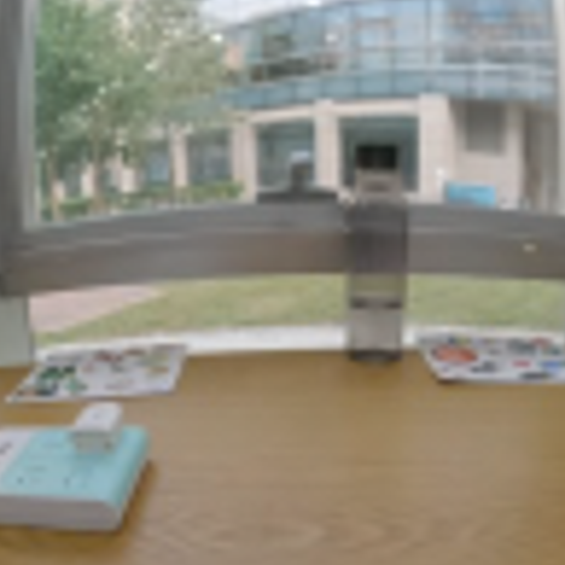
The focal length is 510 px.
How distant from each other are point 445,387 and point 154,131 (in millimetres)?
520

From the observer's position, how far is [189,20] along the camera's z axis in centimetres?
66.2

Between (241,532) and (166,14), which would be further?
(166,14)

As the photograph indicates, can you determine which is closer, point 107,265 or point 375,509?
point 375,509

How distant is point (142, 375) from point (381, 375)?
0.275m

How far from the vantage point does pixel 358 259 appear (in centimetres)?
56.5

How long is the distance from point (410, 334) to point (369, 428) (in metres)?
0.325

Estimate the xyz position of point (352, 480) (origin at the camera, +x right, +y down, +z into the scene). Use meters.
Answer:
(0.052, 0.147, 0.360)

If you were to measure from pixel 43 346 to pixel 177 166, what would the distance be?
379 millimetres

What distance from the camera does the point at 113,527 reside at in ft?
0.999

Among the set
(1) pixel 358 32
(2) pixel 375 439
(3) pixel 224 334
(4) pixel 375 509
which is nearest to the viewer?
(4) pixel 375 509

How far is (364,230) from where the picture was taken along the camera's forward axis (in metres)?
0.553

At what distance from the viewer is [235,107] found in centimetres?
69.0

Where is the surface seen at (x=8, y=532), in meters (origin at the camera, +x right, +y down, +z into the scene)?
(-0.207, 0.170, 0.303)

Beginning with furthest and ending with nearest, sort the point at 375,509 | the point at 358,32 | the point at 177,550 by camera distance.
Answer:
the point at 358,32, the point at 375,509, the point at 177,550

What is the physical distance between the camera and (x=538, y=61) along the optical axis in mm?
653

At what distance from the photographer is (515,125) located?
26.78 inches

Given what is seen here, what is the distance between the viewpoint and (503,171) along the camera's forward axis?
2.284 ft

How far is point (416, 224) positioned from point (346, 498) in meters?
0.436

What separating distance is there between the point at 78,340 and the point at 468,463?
647 mm

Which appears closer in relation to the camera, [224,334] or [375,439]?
[375,439]

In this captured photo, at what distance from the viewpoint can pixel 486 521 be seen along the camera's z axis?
300mm

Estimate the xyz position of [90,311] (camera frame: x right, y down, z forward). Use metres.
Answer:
(-0.307, 0.035, 0.779)
